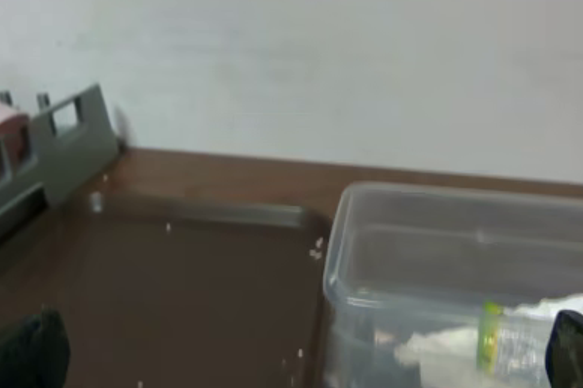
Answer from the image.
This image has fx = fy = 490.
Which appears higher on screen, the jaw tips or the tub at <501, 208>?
the tub at <501, 208>
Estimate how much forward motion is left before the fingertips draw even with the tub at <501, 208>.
around 22.8 cm
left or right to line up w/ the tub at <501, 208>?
right
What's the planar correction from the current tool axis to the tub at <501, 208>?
13.8 cm to the right and 9.1 cm down
